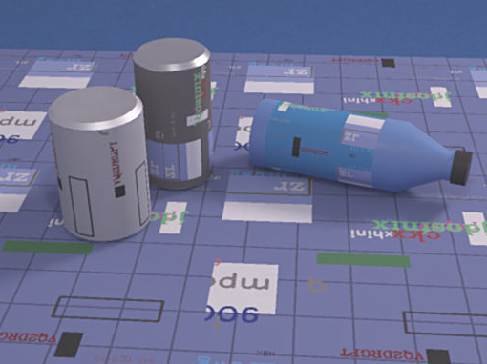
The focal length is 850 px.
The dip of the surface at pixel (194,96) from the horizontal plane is 90 degrees.
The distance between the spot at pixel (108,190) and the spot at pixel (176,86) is 10.8 centimeters.
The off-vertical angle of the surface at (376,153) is 28 degrees.
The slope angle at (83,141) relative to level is 90 degrees.
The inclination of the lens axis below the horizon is 31 degrees.
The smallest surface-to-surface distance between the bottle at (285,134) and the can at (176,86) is 3.3 centimeters.
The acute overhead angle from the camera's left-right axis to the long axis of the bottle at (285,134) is 22 degrees.
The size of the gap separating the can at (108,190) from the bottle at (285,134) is 10.3 centimeters.
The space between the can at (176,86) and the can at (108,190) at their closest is 2.5 centimeters.
